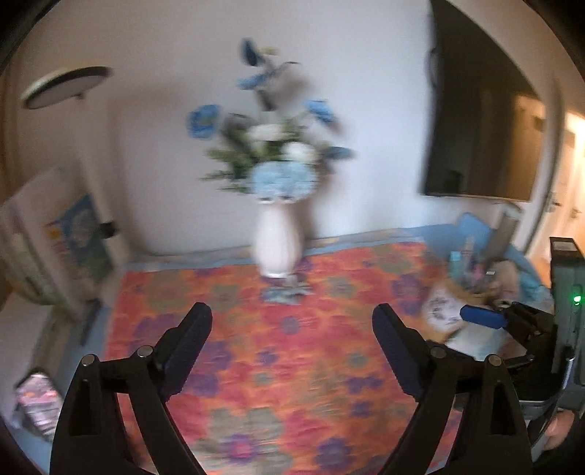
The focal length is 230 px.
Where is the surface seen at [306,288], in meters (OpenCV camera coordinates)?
(0.030, 0.082, 0.407)

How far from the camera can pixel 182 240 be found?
19.34 inches

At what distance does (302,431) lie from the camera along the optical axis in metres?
0.206

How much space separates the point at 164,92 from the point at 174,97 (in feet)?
0.081

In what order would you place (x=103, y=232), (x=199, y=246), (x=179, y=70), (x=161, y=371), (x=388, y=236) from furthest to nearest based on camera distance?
1. (x=388, y=236)
2. (x=199, y=246)
3. (x=103, y=232)
4. (x=179, y=70)
5. (x=161, y=371)

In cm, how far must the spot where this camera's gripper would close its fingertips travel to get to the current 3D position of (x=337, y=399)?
21.6

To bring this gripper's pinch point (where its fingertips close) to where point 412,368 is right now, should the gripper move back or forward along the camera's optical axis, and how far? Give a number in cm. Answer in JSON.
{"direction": "back", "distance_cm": 6.8}

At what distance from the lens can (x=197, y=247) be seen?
511 millimetres

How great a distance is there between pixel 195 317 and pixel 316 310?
312 millimetres

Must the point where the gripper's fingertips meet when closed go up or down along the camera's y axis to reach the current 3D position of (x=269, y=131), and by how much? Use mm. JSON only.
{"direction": "up", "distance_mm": 207}

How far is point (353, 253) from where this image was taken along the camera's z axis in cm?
50.9

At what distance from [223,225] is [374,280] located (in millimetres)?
352

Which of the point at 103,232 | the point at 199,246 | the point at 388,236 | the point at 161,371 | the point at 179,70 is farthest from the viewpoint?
the point at 388,236

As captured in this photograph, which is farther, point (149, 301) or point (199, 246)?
point (199, 246)

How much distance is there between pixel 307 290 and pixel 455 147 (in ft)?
1.610

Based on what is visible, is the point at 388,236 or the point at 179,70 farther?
the point at 388,236

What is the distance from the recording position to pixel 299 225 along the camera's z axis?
54.7cm

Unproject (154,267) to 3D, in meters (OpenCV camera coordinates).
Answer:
(-0.295, 0.051, 0.421)

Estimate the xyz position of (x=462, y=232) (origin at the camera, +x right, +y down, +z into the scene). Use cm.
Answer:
(61.7, -4.0, 63.0)

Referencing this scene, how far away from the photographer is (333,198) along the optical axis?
52.7cm

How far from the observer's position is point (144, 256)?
0.448 m

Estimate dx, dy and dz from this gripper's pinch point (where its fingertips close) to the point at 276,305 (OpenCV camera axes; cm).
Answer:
(-2.4, 7.3, 25.6)

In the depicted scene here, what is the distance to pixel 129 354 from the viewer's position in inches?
10.46

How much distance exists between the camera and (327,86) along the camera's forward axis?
373 mm

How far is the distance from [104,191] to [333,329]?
554 mm

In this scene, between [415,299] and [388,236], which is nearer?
[415,299]

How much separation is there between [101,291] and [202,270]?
10.16 inches
